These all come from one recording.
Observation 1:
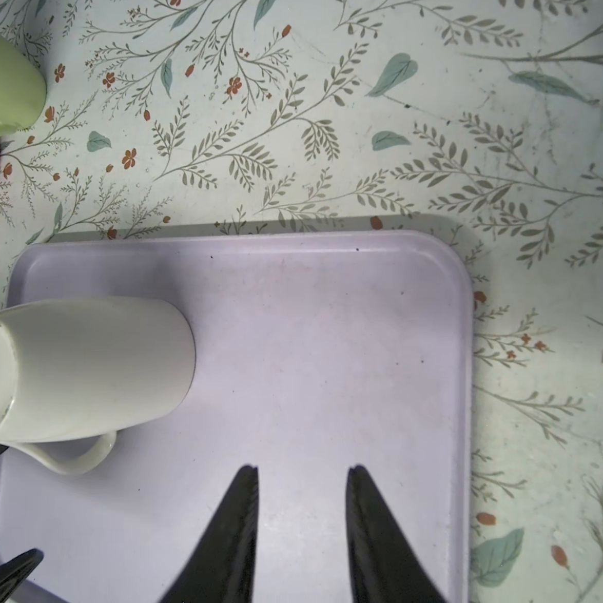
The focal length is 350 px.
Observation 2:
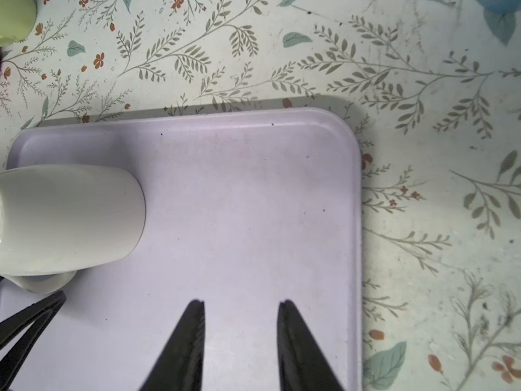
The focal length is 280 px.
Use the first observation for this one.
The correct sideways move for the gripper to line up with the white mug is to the left.
